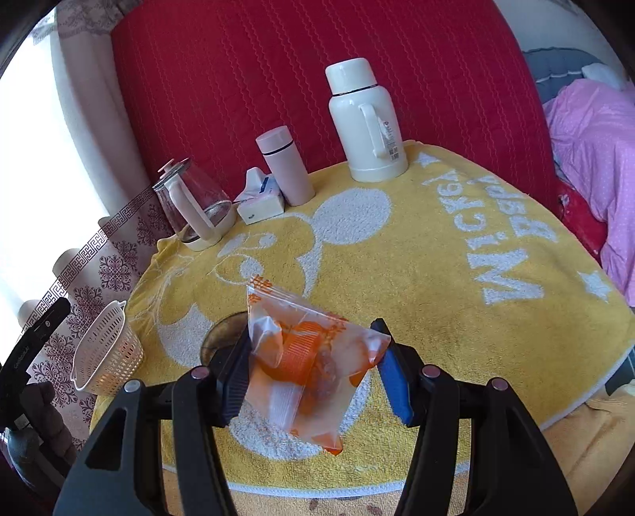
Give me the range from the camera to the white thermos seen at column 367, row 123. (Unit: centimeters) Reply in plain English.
The depth of the white thermos seen at column 367, row 123 is 34.8 cm.
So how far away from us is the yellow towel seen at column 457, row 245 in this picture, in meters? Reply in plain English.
The yellow towel seen at column 457, row 245 sits 0.258 m from the camera.
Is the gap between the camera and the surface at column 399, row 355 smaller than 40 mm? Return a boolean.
False
